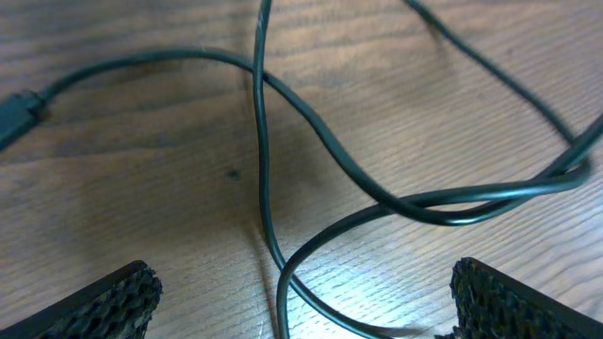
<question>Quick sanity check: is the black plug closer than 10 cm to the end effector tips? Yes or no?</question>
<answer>No.</answer>
